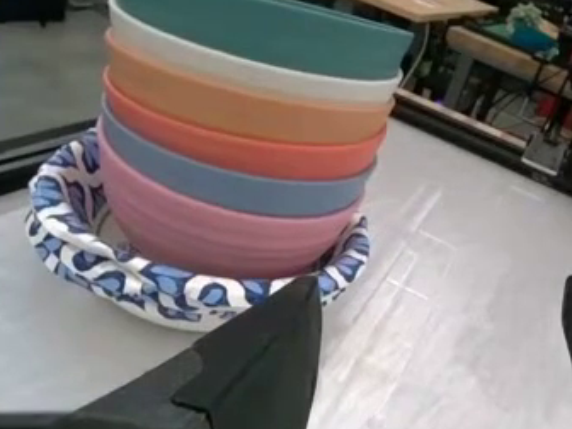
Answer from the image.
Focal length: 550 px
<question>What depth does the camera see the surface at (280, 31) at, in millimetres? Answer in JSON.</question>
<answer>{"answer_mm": 217}</answer>
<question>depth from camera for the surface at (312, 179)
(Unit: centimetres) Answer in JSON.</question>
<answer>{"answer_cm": 24.8}</answer>
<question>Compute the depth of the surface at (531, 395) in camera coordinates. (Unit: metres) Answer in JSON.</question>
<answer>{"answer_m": 0.323}</answer>
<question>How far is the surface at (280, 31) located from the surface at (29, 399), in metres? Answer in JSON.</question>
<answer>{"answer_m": 0.192}</answer>
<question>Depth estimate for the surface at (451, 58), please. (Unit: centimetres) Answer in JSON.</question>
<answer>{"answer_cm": 176.6}</answer>
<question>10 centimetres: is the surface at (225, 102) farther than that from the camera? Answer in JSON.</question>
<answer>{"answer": true}</answer>
